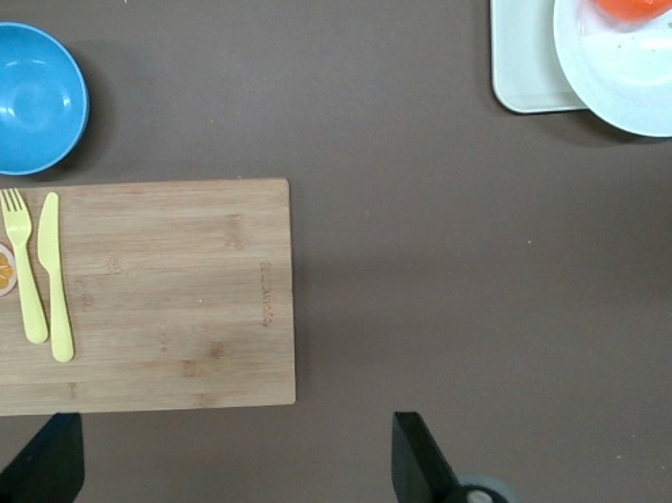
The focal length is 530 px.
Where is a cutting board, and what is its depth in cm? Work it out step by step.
Position in the image: (178, 266)
Edge pixels: (128, 185), (137, 410)
Span in pixels = sqrt((137 - 128)**2 + (410 - 185)**2) = 225 px
True span ~ 23.6 cm
Depth = focal length * true span / span in pixels = 530 * 23.6 / 225 = 55.6 cm
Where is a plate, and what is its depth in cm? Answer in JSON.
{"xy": [634, 73], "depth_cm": 53.4}
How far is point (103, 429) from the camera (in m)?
0.566
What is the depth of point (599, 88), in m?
0.530
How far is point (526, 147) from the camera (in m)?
0.541
